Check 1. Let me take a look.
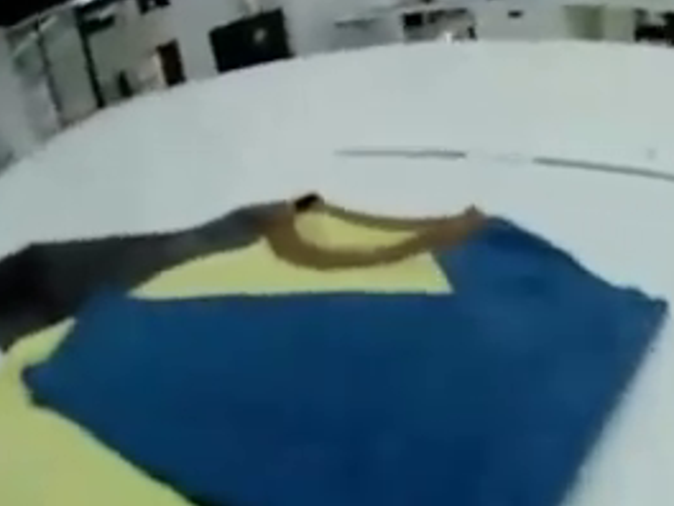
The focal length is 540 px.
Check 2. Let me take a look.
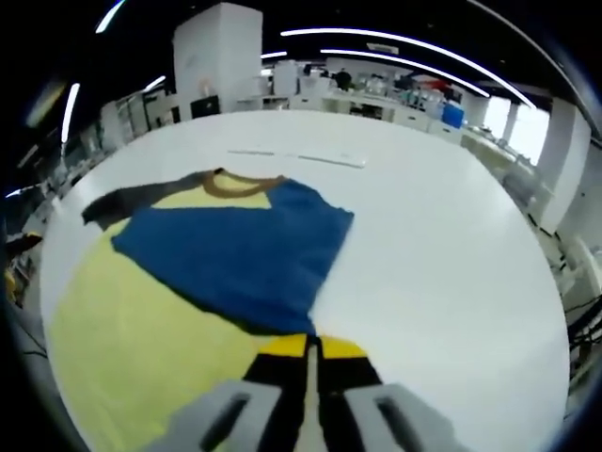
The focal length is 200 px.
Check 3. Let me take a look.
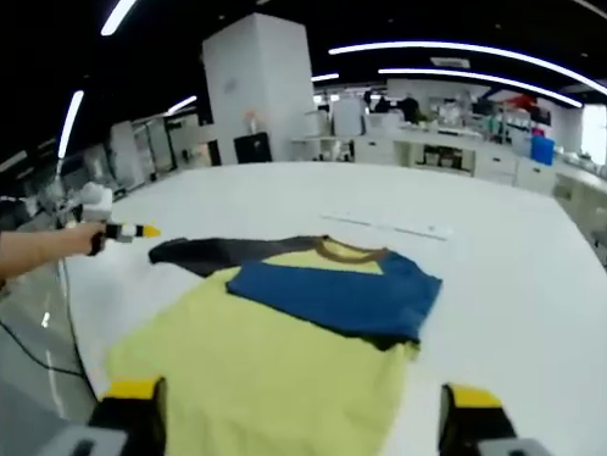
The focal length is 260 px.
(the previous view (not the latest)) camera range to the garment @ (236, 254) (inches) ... 6.6
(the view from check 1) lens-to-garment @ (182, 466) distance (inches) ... 7.2
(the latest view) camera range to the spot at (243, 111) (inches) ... 111.3
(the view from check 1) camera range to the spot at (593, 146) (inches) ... 14.1
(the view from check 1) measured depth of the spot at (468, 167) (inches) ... 14.4
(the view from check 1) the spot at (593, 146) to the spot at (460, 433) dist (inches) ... 11.2
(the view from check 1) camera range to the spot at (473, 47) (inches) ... 33.1
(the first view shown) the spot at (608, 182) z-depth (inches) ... 11.9
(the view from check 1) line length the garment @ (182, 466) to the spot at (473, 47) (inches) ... 32.5
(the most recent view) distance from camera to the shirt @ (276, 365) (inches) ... 9.8
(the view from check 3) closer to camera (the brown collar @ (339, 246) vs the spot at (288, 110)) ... brown collar @ (339, 246)
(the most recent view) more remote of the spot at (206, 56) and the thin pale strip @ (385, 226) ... spot at (206, 56)
